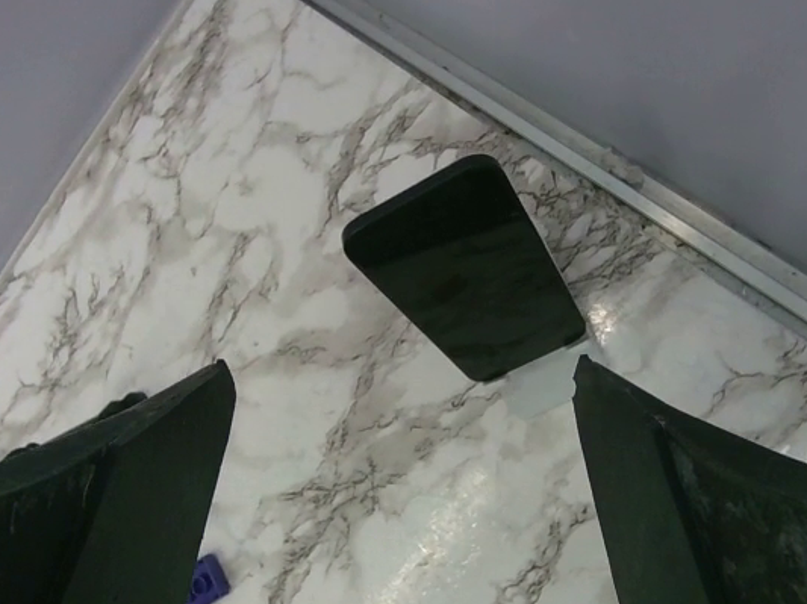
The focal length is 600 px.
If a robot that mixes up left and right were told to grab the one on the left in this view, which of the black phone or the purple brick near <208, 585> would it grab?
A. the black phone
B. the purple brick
A
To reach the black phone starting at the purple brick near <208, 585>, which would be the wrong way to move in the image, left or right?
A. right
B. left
B
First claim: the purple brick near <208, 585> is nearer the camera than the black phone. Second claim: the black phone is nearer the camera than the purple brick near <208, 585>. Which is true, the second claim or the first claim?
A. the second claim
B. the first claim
A
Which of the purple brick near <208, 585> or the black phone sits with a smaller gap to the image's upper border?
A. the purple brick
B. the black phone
B
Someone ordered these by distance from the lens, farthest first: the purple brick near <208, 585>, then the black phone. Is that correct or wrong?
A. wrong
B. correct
B
